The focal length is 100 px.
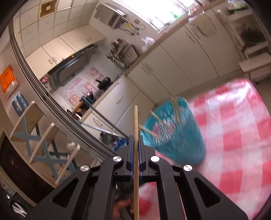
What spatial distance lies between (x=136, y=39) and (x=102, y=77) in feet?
3.159

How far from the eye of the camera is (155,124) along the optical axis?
277 millimetres

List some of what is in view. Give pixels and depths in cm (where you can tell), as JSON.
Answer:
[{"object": "wooden chopstick", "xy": [135, 122]}, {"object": "range hood", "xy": [71, 67], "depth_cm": 131.5}]

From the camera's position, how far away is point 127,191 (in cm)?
19.8

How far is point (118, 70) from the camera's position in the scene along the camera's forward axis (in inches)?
79.56

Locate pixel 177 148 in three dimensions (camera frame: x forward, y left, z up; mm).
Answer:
(185, -80, -68)

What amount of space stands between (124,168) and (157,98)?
1598mm

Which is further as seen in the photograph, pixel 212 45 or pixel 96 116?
pixel 96 116

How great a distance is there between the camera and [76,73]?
161.1 cm

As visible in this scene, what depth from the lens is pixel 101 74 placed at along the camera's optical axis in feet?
6.210

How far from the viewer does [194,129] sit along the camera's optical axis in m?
0.184

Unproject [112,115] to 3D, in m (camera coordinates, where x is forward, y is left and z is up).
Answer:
(1.286, 0.302, -0.023)

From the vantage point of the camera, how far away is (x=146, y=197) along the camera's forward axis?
0.250 meters

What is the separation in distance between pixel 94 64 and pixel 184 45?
1.717 metres

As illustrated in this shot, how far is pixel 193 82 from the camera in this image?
1085 mm

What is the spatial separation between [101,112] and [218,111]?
117.2 centimetres

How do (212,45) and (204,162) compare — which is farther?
(212,45)

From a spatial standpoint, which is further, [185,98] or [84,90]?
[84,90]
